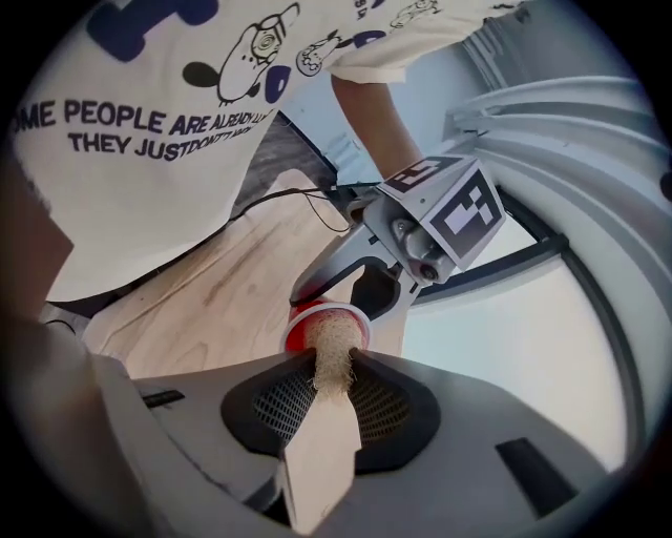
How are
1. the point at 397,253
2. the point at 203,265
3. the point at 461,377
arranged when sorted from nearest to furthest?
the point at 461,377
the point at 397,253
the point at 203,265

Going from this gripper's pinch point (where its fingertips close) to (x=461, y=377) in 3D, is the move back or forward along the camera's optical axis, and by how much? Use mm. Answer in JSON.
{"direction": "back", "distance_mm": 56}

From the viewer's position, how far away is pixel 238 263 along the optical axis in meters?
0.251

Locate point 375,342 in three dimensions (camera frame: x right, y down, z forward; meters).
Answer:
(0.127, 0.238, 0.469)

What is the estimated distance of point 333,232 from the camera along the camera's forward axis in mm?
479

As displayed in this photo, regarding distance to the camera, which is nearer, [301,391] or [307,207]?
[301,391]

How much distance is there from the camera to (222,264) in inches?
9.05

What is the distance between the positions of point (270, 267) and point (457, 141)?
2.347 meters

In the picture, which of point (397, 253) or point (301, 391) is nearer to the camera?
point (301, 391)

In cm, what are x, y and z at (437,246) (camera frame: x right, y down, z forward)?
(8.6, -1.8, 12.0)

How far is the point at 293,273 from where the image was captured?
331 millimetres

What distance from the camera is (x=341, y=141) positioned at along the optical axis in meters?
1.597

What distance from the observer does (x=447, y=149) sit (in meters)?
1.348

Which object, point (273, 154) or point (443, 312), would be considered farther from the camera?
point (273, 154)

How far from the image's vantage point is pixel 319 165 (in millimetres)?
1761

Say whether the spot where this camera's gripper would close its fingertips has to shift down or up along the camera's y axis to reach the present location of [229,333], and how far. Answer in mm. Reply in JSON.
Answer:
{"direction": "down", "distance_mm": 50}

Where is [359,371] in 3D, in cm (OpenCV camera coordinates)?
(1.5, 6.4, 8.6)

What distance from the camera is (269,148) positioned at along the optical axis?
1.232m

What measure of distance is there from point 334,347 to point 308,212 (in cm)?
39.1

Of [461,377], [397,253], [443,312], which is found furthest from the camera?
[443,312]

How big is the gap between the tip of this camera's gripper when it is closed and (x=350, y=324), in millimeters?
22

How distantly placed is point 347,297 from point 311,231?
0.205 meters

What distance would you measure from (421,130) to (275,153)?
1.690m

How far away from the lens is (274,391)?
58 mm

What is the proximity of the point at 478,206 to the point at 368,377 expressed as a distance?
13.4cm

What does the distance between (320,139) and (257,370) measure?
7.452ft

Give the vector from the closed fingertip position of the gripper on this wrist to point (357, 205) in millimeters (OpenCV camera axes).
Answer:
(28, -111, 36)
